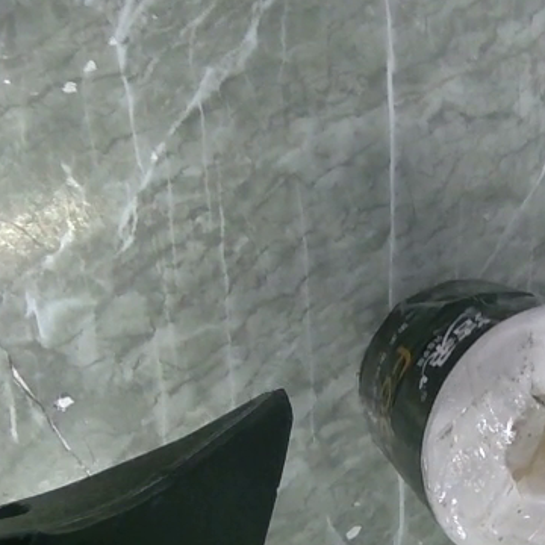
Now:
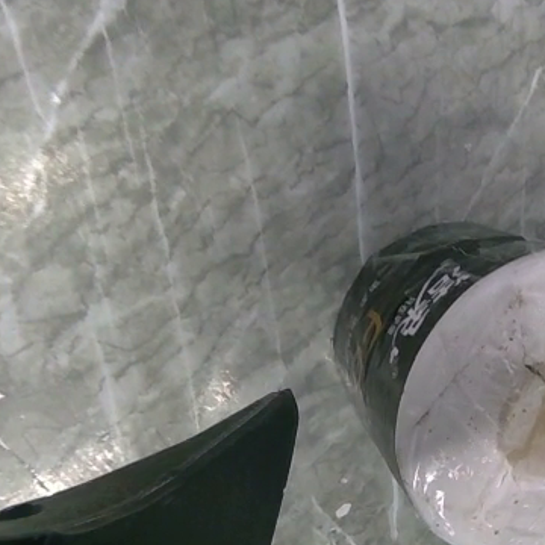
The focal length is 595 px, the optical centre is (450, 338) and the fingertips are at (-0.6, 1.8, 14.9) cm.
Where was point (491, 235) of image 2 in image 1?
[504, 290]
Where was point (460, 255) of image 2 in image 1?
[481, 304]
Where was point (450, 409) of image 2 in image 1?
[469, 427]
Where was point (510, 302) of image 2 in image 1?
[523, 342]
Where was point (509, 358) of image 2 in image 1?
[520, 388]
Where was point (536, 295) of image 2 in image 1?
[544, 339]
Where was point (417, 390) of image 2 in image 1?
[442, 410]
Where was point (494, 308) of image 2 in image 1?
[510, 346]
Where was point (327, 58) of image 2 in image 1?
[376, 137]
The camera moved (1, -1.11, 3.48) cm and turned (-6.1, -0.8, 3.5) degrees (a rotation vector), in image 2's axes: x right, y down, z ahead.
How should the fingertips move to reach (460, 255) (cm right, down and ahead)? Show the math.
Same point in image 1: (481, 304)
Lens distortion: small
Without the rotation = (481, 304) rotated by (6.1, 0.8, -3.5) degrees = (486, 238)
Parallax in x = 486 - 460 = 26 px
Pixels from centre = 486 - 450 = 36 px
Depth = (focal length · move right - pixels from centre · move ahead) / parallax = (595 · 1 - 36 · 3.48) / 26 = (595 - 125.28) / 26 = 469.72 / 26 = 18.1 cm
Right of the camera = (x - centre x) · depth / focal length = (460 - 450) · 18.1 / 595 = 0.3 cm
Down from the camera = (y - centre y) · depth / focal length = (255 - 338) · 18.1 / 595 = -2.5 cm
From the fingertips = (right, down, depth) - fingertips = (0.3, -2.5, 18.1) - (-0.6, 1.8, 14.9) = (0.9, -4.3, 3.2) cm
Between the fingers? no
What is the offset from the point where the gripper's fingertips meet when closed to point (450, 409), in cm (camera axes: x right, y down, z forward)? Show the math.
Same point in image 1: (469, 427)
Lens distortion: small
Without the rotation = (469, 427) rotated by (6.1, 0.8, -3.5) degrees = (481, 362)
Parallax in y = 362 - 409 = -47 px
Pixels from centre = 362 - 338 = 24 px
Depth = (focal length · move down - pixels from centre · move ahead) / parallax = (595 · (-1.11) - 24 · 3.48) / (-47) = (-660.45 - 83.52) / (-47) = -743.97 / (-47) = 15.8 cm
Right of the camera = (x - centre x) · depth / focal length = (450 - 450) · 15.8 / 595 = 0.0 cm
Down from the camera = (y - centre y) · depth / focal length = (409 - 338) · 15.8 / 595 = 1.9 cm
From the fingertips = (right, down, depth) - fingertips = (0.0, 1.9, 15.8) - (-0.6, 1.8, 14.9) = (0.6, 0.1, 0.9) cm
Between the fingers? yes
